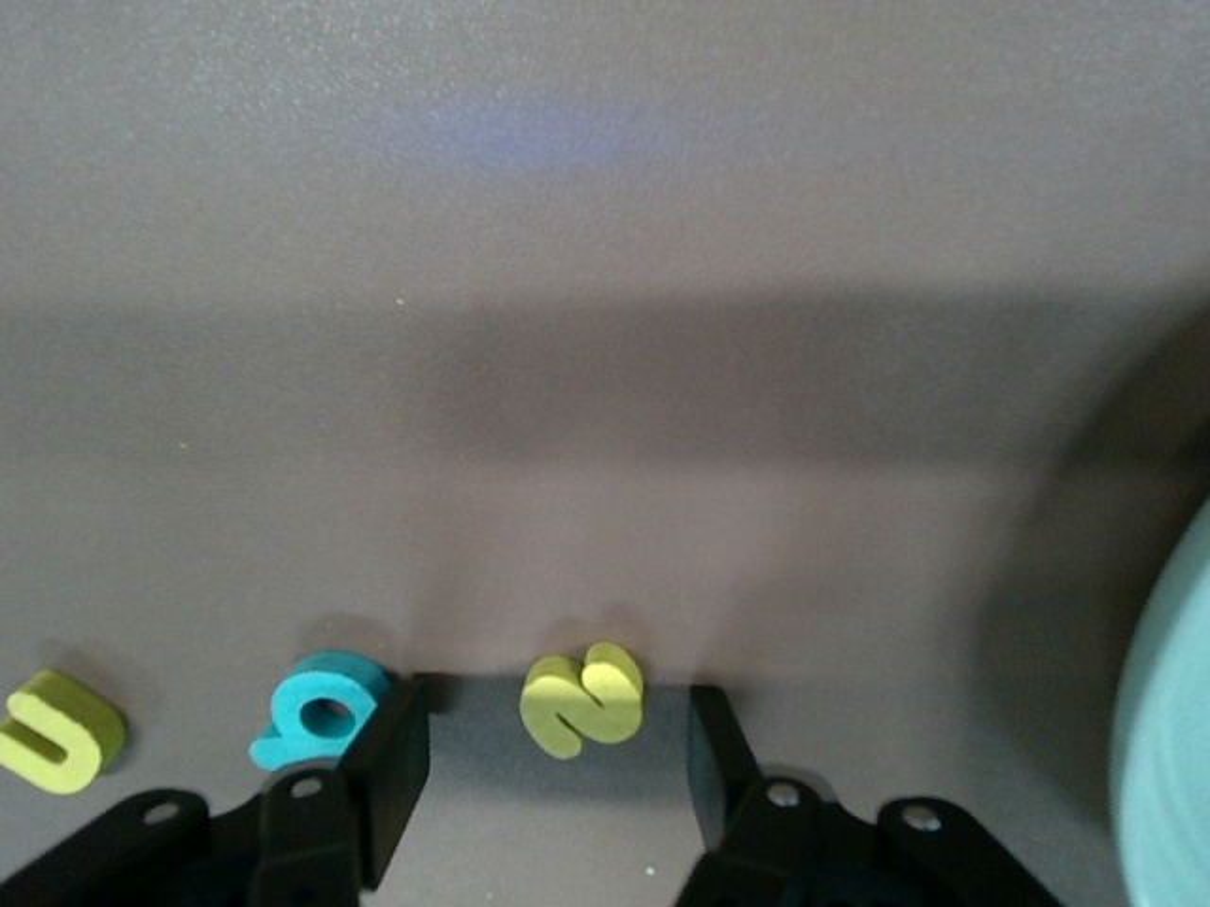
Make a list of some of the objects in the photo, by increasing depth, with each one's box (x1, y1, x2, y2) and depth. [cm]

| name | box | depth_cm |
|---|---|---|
| light teal round object | [1112, 505, 1210, 907] | 11.5 |
| yellow foam letter | [520, 642, 643, 760] | 14.8 |
| light teal round object | [250, 650, 389, 771] | 15.8 |
| yellow foam letter | [0, 671, 127, 794] | 16.0 |

